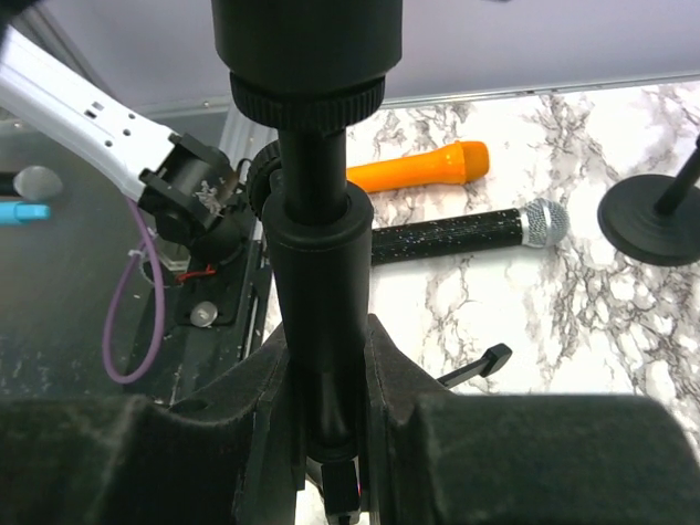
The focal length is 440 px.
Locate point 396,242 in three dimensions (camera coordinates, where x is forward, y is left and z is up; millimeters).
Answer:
(450, -48, 20)

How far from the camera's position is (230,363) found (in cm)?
44.5

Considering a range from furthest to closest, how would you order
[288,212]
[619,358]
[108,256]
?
1. [108,256]
2. [619,358]
3. [288,212]

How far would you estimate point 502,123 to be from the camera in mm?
556

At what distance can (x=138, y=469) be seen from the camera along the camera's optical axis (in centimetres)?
4.0

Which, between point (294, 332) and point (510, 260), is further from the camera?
point (510, 260)

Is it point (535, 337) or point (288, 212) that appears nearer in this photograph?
point (288, 212)

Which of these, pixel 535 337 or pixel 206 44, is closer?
pixel 535 337

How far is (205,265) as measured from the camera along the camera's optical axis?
500mm

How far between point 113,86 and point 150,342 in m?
0.44

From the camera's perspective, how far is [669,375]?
370 mm

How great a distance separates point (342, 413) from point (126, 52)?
0.70 m

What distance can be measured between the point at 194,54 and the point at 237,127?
0.12m

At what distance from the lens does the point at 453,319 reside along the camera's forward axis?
42.9 cm

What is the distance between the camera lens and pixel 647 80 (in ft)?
1.91

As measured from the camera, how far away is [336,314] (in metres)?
0.08

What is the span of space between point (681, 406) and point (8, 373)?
2.200 ft

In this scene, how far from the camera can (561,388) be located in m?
0.38

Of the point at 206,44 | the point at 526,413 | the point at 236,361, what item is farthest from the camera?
the point at 206,44

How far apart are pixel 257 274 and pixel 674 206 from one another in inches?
17.21

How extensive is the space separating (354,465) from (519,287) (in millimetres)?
365

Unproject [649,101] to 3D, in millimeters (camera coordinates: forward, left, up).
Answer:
(537, -376, 202)

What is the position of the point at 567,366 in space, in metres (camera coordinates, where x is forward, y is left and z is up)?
(0.389, -0.197, -0.094)
